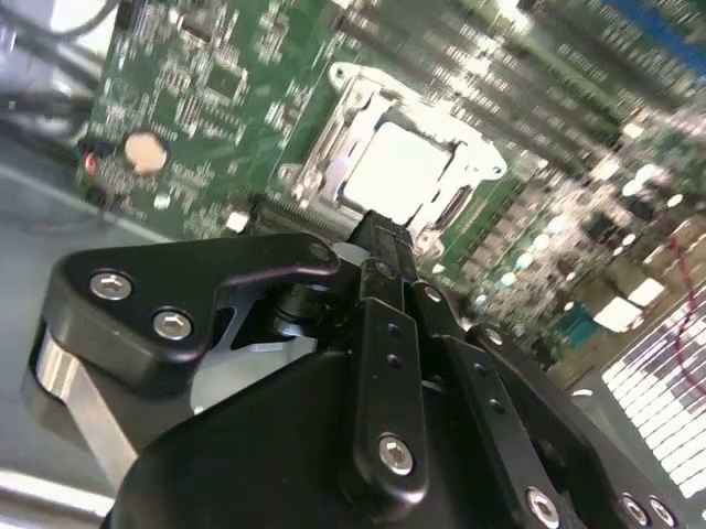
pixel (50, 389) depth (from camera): 7 cm
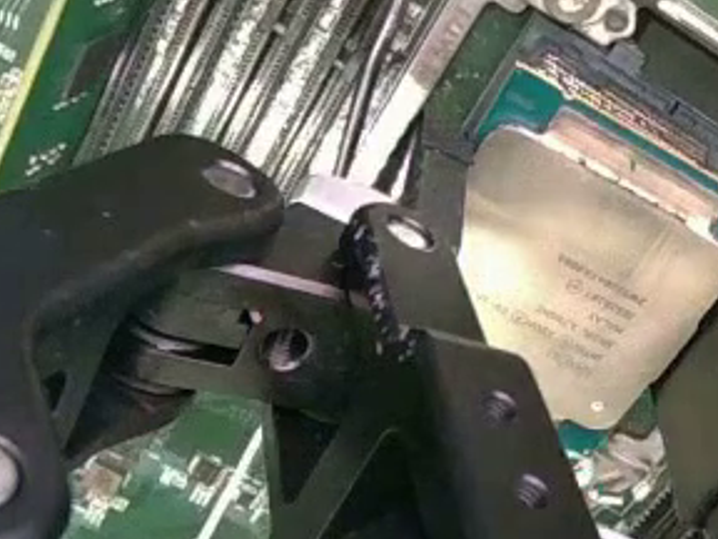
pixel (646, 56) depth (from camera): 15 cm
